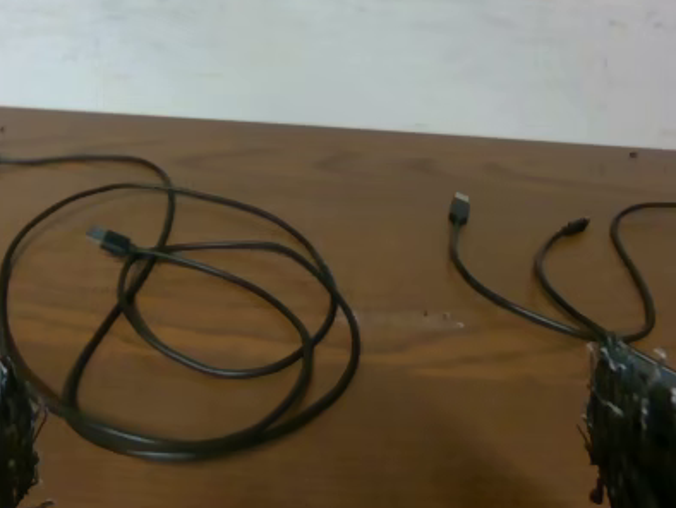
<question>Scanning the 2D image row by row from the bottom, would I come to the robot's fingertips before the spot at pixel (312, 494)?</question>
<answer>no</answer>
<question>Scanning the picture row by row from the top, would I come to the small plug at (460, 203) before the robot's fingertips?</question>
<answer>yes</answer>
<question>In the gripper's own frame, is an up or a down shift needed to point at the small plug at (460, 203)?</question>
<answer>down</answer>
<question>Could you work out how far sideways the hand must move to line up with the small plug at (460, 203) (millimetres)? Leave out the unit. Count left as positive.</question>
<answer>-133</answer>
